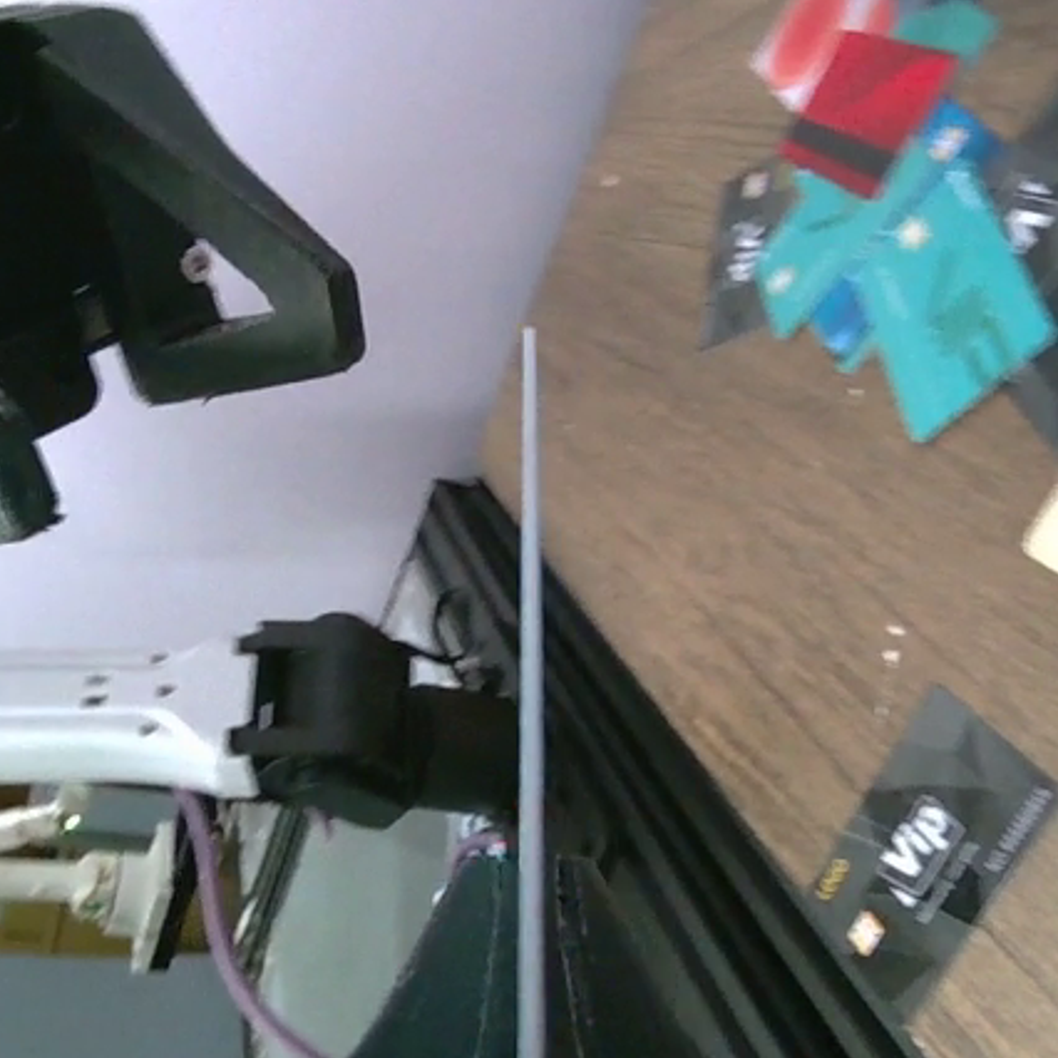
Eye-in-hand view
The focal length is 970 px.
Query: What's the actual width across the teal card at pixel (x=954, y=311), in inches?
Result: Something like 2.2 inches.
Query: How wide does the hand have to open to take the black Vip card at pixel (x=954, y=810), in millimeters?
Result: Maybe 48 millimeters.
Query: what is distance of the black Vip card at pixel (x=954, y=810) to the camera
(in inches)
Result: 10.8 inches or so.
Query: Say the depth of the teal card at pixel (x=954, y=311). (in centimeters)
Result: It's 31.4 centimeters away.
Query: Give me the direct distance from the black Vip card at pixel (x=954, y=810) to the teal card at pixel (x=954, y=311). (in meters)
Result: 0.158 meters or so.
